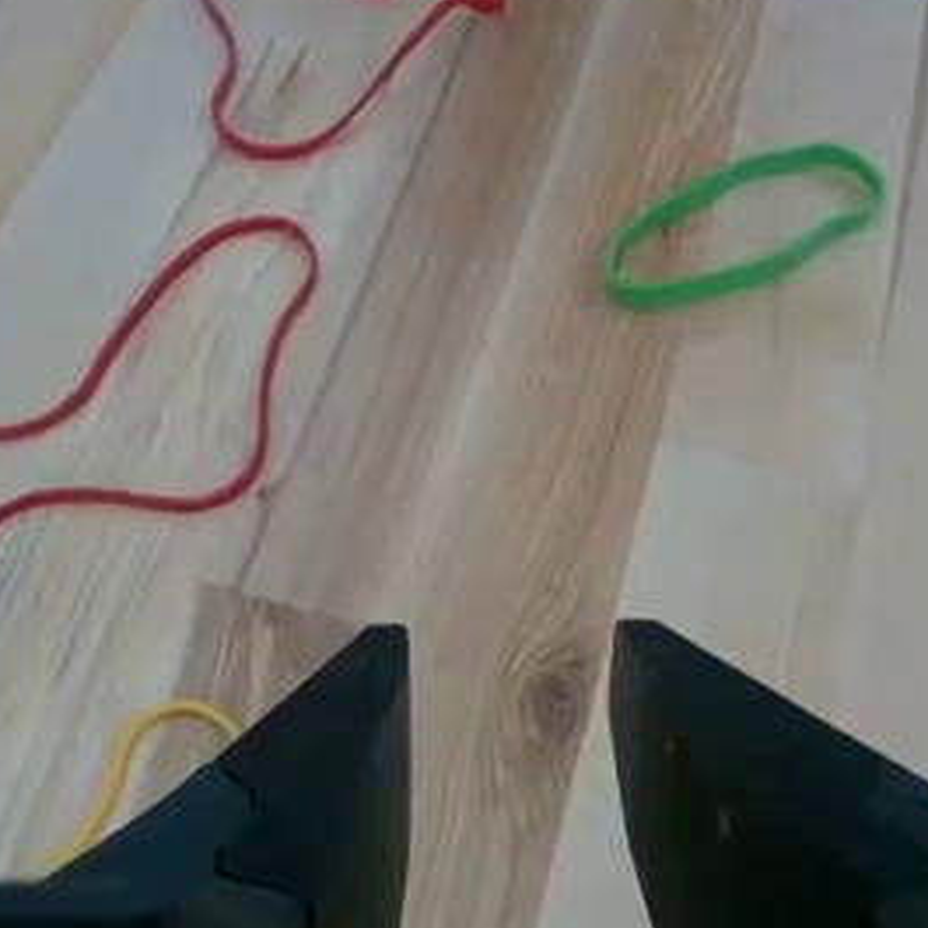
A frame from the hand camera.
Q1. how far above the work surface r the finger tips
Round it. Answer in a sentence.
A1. The tips are 11 cm up.

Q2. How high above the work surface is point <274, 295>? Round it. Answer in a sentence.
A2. Its height is 0 cm.

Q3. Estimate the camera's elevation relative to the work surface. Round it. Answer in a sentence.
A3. It's 22 cm up.

